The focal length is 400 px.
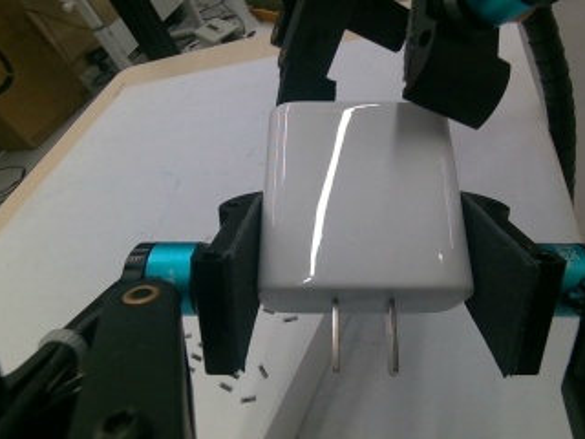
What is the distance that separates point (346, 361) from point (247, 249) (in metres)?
0.146

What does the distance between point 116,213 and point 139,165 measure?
66mm

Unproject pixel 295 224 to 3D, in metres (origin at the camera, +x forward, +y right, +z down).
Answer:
(0.095, 0.001, 0.001)

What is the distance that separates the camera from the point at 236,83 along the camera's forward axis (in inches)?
18.54

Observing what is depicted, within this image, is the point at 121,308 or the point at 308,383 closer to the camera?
the point at 121,308

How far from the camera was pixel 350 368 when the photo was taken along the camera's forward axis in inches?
8.13

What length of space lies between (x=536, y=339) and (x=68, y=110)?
2823 mm

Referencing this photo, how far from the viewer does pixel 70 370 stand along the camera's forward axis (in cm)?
6.9

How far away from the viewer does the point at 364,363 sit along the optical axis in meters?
0.206

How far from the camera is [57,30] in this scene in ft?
8.122

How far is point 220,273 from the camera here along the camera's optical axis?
0.245 feet

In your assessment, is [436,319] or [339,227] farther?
[436,319]

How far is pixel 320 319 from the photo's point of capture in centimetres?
19.8

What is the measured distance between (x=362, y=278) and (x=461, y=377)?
132 millimetres

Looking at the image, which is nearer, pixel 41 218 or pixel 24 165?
pixel 41 218

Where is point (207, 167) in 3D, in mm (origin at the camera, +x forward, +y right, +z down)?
(375, -78, -48)

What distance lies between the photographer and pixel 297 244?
0.305 feet

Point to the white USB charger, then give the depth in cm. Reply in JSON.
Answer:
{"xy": [361, 200], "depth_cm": 9.7}
